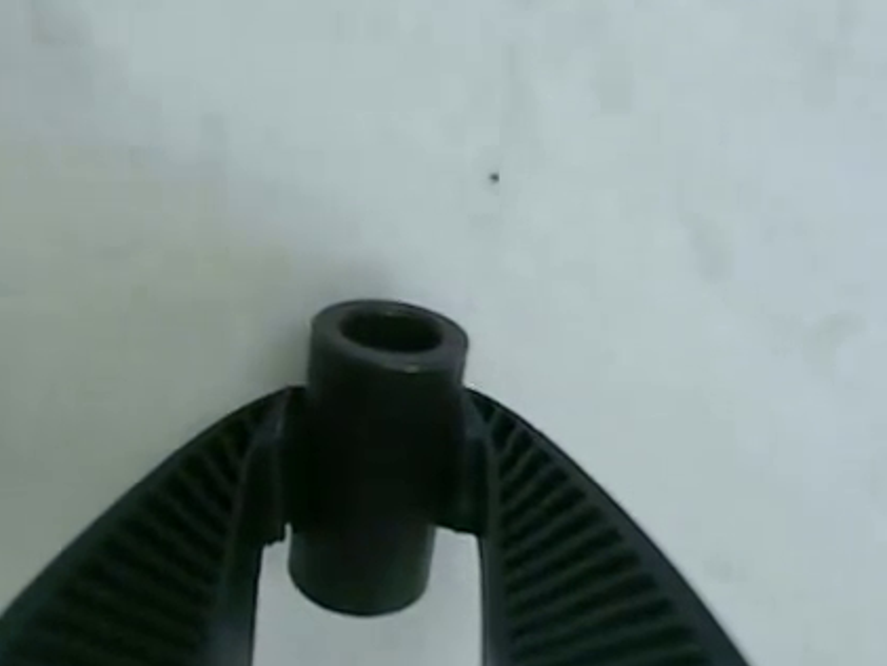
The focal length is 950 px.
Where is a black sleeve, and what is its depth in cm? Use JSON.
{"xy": [371, 483], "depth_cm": 11.4}
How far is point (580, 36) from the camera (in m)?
0.112
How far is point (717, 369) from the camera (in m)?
0.125
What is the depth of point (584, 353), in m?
0.124
